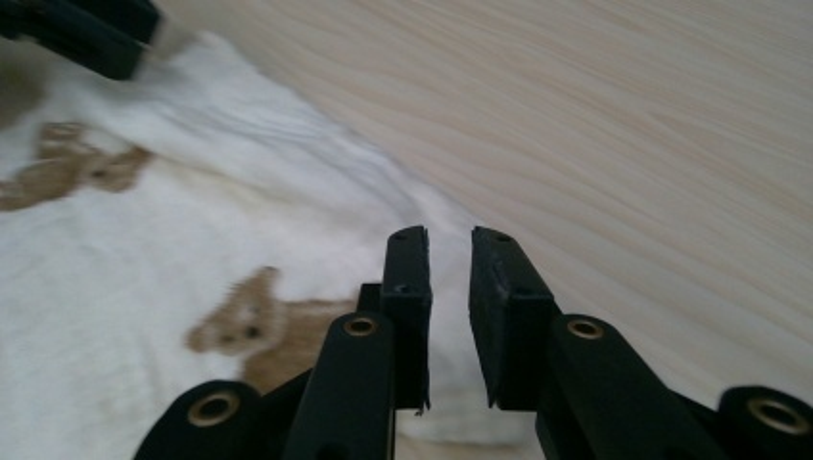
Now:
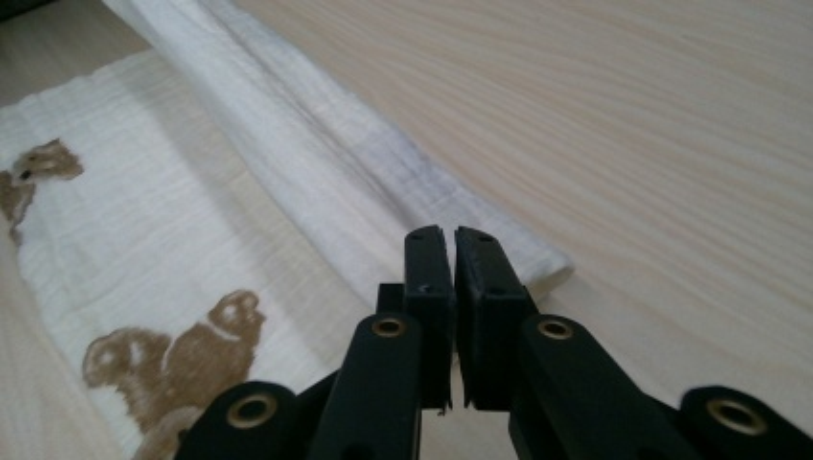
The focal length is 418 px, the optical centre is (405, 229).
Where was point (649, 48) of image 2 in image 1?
[604, 133]
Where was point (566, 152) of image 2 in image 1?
hidden
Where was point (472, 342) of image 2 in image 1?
on the gripper
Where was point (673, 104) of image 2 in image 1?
[628, 223]
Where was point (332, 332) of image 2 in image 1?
out of view
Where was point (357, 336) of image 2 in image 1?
on the gripper
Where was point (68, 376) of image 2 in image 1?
out of view
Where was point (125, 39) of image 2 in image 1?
out of view
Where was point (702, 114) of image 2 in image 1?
[665, 239]
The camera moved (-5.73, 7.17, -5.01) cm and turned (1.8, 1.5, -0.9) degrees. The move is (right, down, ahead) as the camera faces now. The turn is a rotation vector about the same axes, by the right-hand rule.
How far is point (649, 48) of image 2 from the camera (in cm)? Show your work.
Match in image 1: (604, 133)
Lens distortion: small
Without the rotation = (604, 133) rotated by (-1.8, -1.5, 0.9) degrees = (591, 151)
Parallax in y = 151 − 48 = 103 px
Pixels from centre = 151 − 229 = -78 px
Depth = (focal length × move down − pixels from centre × move ahead) ÷ parallax = (418 × 7.17 − (-78) × (-5.01)) ÷ 103 = (2997.06 − 390.78) ÷ 103 = 2606.28 ÷ 103 = 25.3 cm
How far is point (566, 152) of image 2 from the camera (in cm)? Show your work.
Match in image 1: hidden, so can't triangulate
Depth ≈ 20.8 cm
